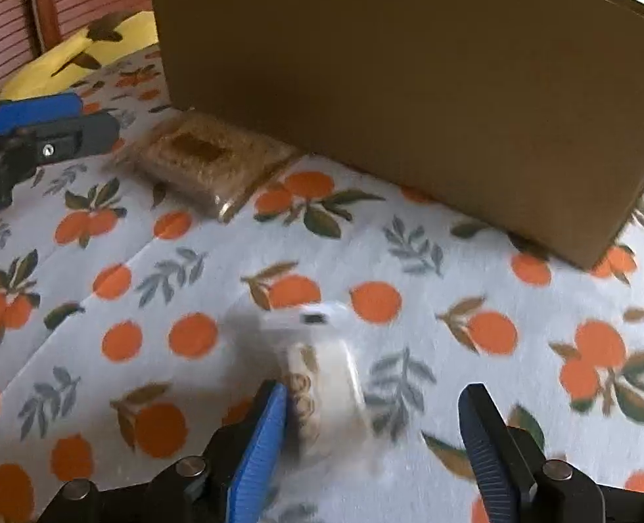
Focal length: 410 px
Query: Distance from camera to the small packet at x=317, y=375: does it exceed 5 cm?
Result: yep
Query: Distance, the surface at x=620, y=472 to the small packet at x=317, y=375 (centimeters)? Number only.
Result: 12.0
Query: What's the depth to the surface at x=320, y=121 (centimeters)? Number only.
Result: 21.0
Query: How much is the distance from the surface at x=355, y=253 to the surface at x=320, y=121 (centimeters)? Number only.
Result: 8.1
Query: In this picture, how far from the camera is the surface at x=355, y=253 (centimeters)? Number only.
Result: 17.8
Query: Could you work out the distance between the surface at x=398, y=478 and the surface at x=402, y=80 (centimeters)? Number only.
Result: 15.9
